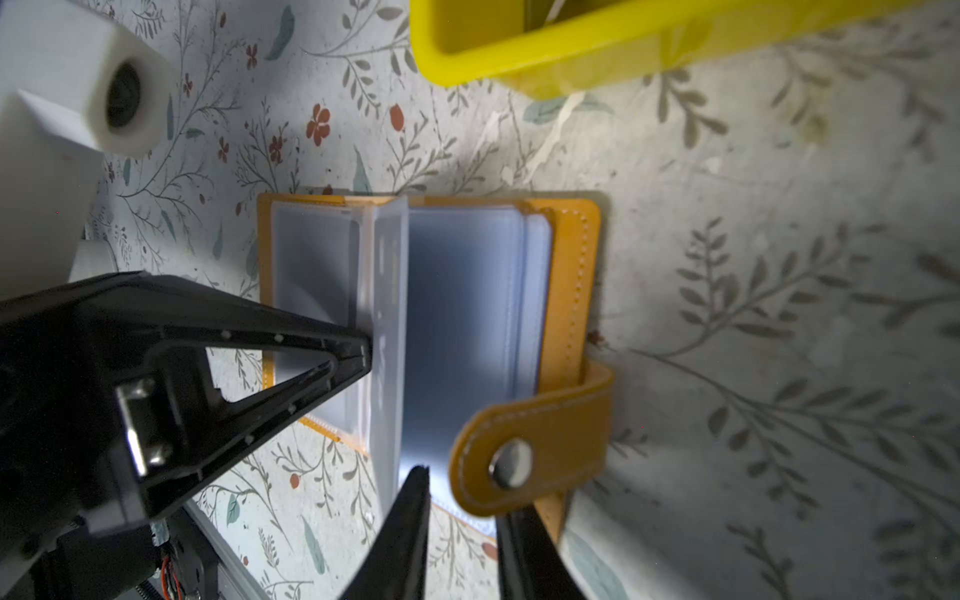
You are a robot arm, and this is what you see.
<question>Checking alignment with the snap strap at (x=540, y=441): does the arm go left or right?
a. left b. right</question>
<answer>b</answer>
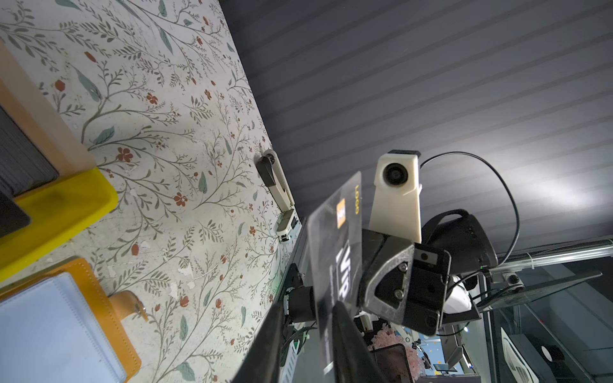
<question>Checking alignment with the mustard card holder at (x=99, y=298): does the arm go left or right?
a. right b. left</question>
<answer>b</answer>
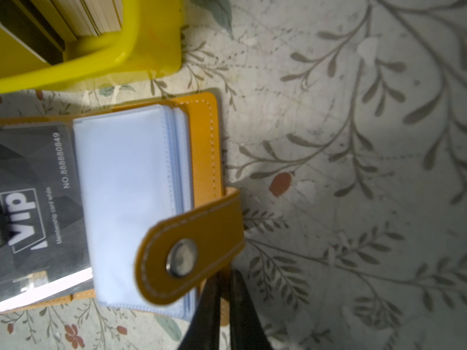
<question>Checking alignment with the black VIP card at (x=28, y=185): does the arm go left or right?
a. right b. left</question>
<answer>b</answer>
